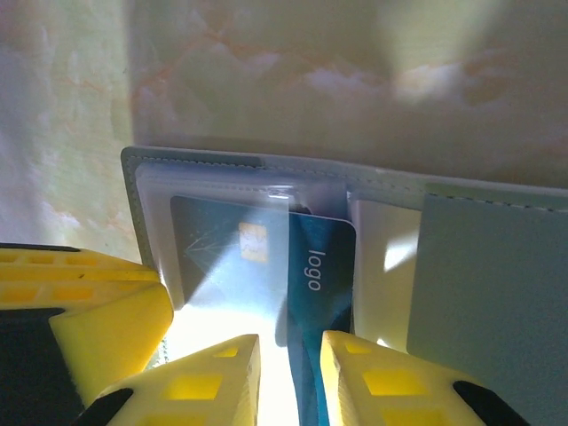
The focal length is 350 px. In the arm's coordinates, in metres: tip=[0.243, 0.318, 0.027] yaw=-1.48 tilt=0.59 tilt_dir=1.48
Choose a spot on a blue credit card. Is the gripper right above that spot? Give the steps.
Blue credit card: pixel (319, 265)
Where the gripper would land: (299, 341)
Gap right in the picture ≈ 0.005 m
Gap up in the picture ≈ 0.025 m
Picture right, in the arm's axes = (cos(yaw), sin(yaw)) = (cos(-1.48), sin(-1.48)) = (0.091, -0.996)
Picture up, in the arm's axes = (-sin(yaw), cos(yaw)) = (0.996, 0.091)
Move = gap right × picture right + gap up × picture up = 0.005 × (0.091, -0.996) + 0.025 × (0.996, 0.091) = (0.025, -0.003) m
Target = tip + move = (0.243, 0.318) + (0.025, -0.003) = (0.268, 0.315) m
Length of the move = √(0.025² + (-0.003)²) = 0.025 m
Lined up (within 0.02 m)? 0.025 ≥ 0.02, so no
